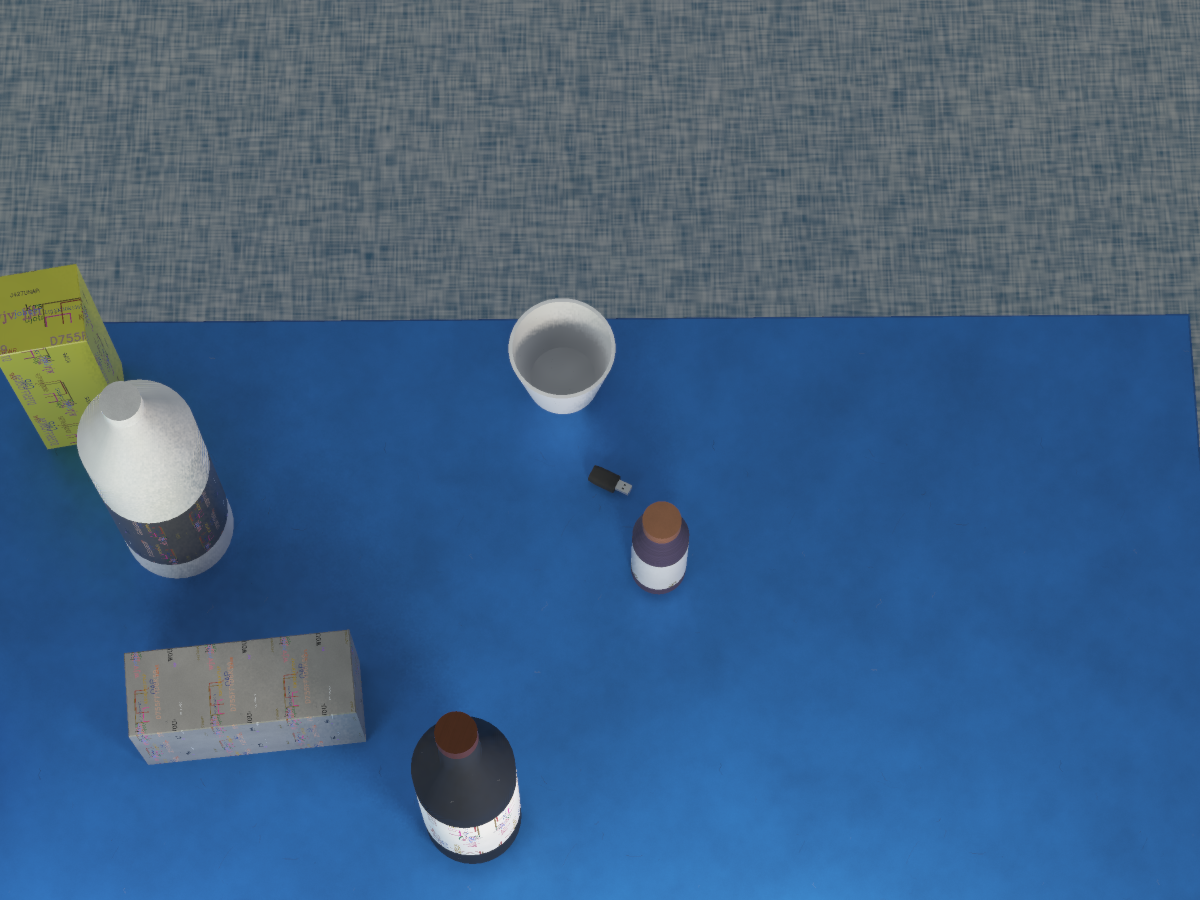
depth of the box at (54, 349)
Roughly is fine.
=> 2.2 meters.
Next: point (1153, 605) or point (960, 153), which is closer to the camera?
=> Point (1153, 605).
I'd like the distance from the camera to the plug at (608, 480). Roughly is fine.
=> 2.4 meters.
From this vantage point, how far off is the cup at (562, 353)? Roughly is fine.
=> 2.4 meters.
How far off is point (116, 308) from whoever took this picture? Roughly is fine.
=> 3.2 meters.
Say how much deeper point (1183, 80) sits than point (323, 694). Roughly is fine.
=> 1.1 meters.
distance from camera to point (249, 659)? Roughly is fine.
=> 2.2 meters.
